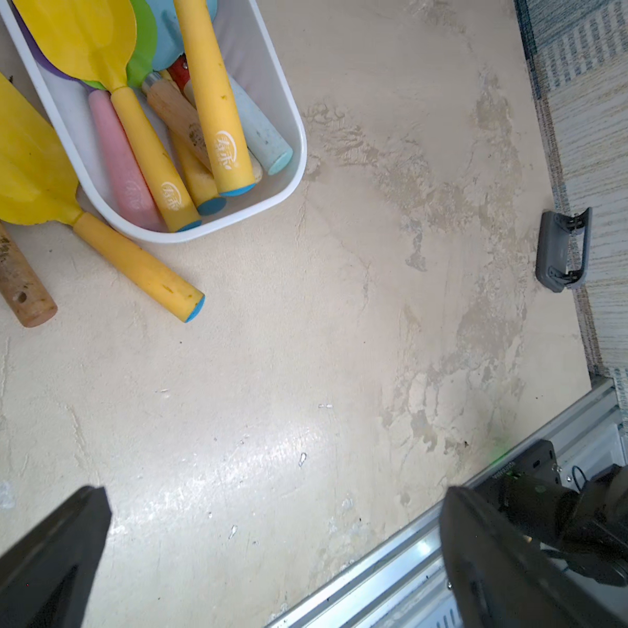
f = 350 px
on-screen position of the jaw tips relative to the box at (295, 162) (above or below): Below
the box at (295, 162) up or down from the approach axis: Up
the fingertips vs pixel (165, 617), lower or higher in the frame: Higher
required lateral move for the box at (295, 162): Right
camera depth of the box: 261 mm
